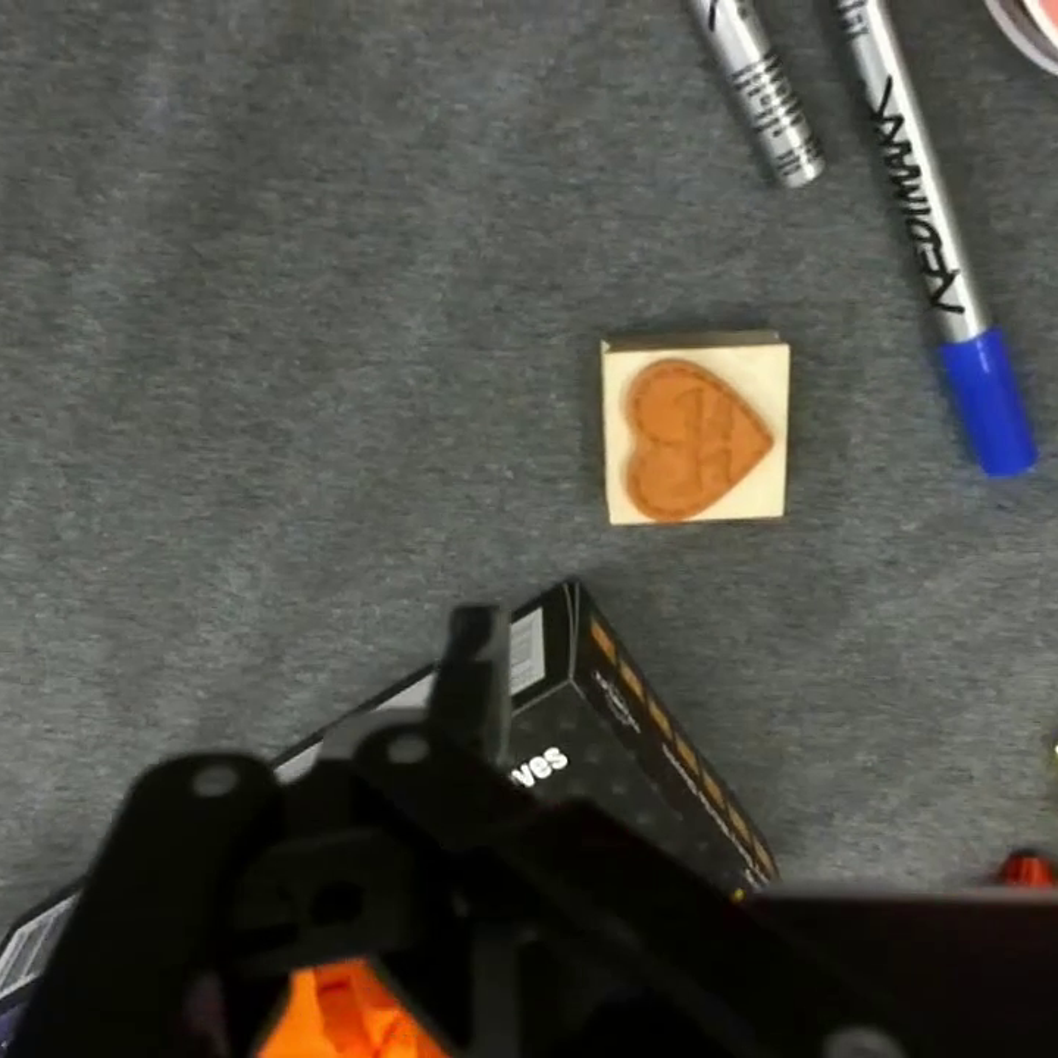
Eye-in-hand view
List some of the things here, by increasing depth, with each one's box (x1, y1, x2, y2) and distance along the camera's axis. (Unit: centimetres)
1. silver marker: [688, 0, 824, 188], 28.5 cm
2. wooden heart stamp: [625, 359, 776, 522], 30.6 cm
3. blue marker: [836, 0, 1037, 478], 30.8 cm

